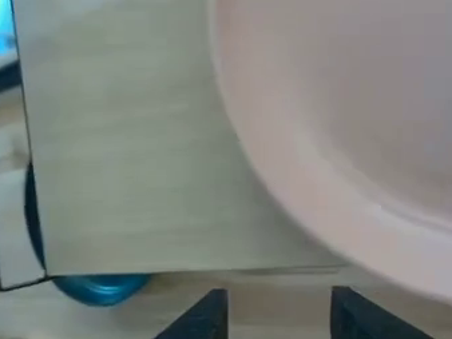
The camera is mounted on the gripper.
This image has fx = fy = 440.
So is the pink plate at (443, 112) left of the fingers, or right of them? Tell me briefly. The lateral correction needed for the pink plate at (443, 112) is to the right.
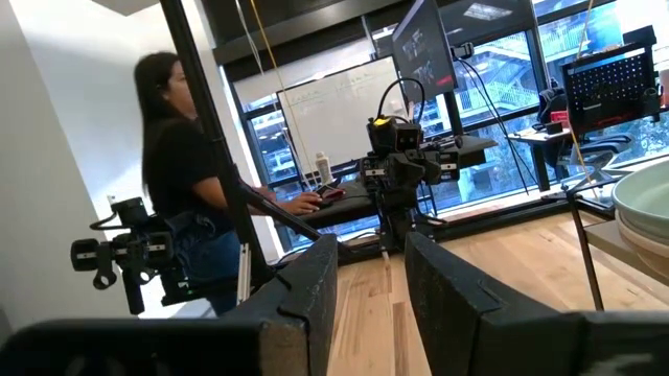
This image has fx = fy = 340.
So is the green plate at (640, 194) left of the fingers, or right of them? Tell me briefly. The lateral correction needed for the green plate at (640, 194) is to the right.
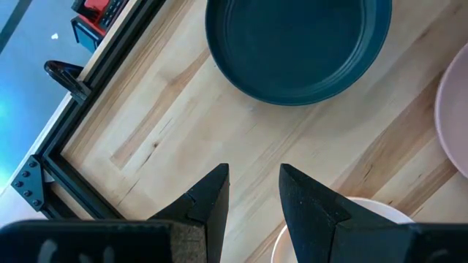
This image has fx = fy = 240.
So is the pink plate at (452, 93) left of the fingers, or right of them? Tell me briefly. The lateral correction needed for the pink plate at (452, 93) is to the right.
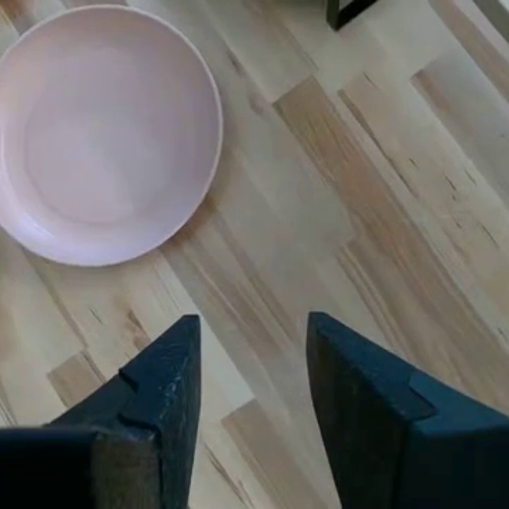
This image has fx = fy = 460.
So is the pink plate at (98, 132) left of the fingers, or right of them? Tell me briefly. The lateral correction needed for the pink plate at (98, 132) is to the left.
